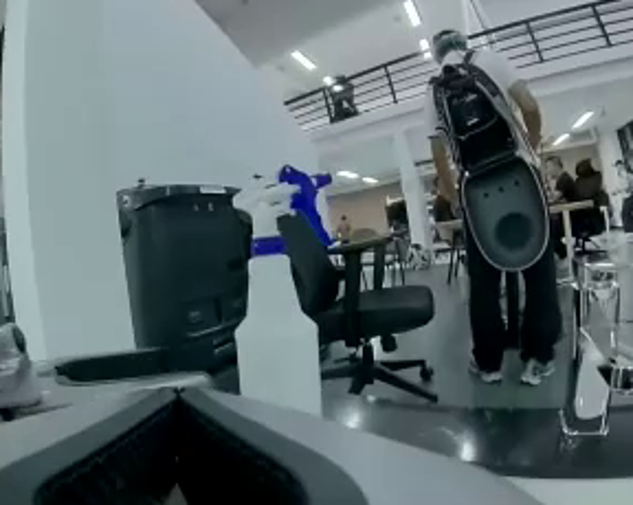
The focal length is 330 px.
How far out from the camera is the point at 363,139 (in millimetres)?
5711

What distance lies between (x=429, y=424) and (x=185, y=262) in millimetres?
904

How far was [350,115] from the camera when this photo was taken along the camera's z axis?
240.99 inches

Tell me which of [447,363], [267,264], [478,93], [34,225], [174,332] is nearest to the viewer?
[267,264]

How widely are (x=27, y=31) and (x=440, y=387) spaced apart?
197.7cm

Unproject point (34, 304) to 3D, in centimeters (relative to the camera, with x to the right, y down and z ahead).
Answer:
(-55.9, 11.6, 50.5)

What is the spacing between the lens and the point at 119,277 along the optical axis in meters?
0.683

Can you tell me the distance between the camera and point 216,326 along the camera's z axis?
1.159m

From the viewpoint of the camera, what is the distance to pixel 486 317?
4.920ft

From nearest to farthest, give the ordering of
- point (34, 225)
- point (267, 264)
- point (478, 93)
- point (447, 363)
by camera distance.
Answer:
point (267, 264) → point (34, 225) → point (478, 93) → point (447, 363)

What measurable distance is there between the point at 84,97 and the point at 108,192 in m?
0.251

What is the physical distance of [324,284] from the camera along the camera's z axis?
1.569m

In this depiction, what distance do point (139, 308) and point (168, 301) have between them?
0.130 meters

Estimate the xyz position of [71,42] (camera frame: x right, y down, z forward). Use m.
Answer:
(-0.565, -0.541, 0.580)

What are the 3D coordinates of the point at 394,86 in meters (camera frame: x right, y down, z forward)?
(1.554, -2.950, 5.968)

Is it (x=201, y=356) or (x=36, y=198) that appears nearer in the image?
(x=36, y=198)

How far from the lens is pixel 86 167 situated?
61.6 centimetres

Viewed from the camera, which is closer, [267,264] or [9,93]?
[267,264]

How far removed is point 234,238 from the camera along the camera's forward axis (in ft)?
4.238

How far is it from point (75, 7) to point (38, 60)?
0.233 meters

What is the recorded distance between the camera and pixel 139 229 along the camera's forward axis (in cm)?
100.5

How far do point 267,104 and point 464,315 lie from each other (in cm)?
269.1
